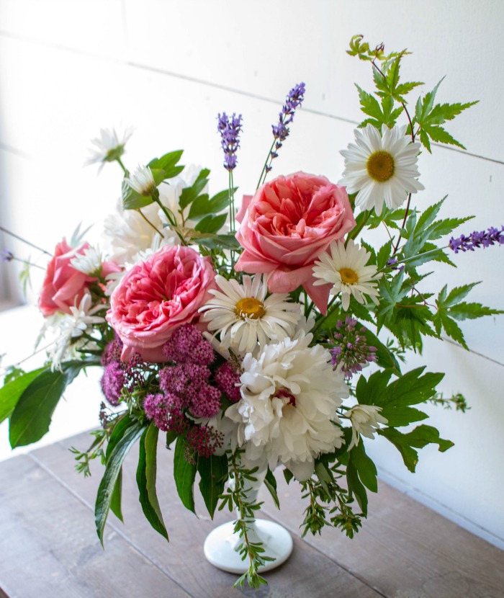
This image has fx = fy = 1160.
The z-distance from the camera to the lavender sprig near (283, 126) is 1.030 meters.
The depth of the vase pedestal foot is 1.196 meters.
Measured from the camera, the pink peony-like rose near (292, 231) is 0.979 meters away.
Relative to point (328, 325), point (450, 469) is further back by 0.214 meters.
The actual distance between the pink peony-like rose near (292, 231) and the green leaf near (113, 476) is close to 0.283 meters.
